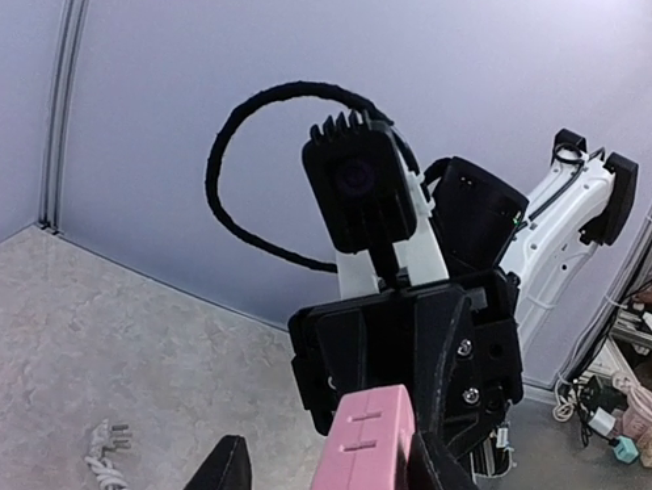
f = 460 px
1. Are the camera and the surface at [429, 121] separated by more than 0.3 m?
A: Yes
B: No
A
2. Say the depth of the surface at [30, 360].
A: 0.855 m
B: 0.487 m
B
3. Does the surface at [613, 314] fall at a range of less than 1 m from the camera?
A: Yes
B: No
A
4. Say the depth of the surface at [282, 78].
A: 2.506 m
B: 1.277 m
C: 0.651 m
C
5. How far would I have to move to get from the surface at [373, 371] to the surface at [282, 78] in a straight line?
A: 0.312 m
B: 0.176 m
C: 0.984 m
D: 0.554 m
D
6. So how far away from us is the surface at [268, 273] in this picture?
A: 0.773 m
B: 1.349 m
A
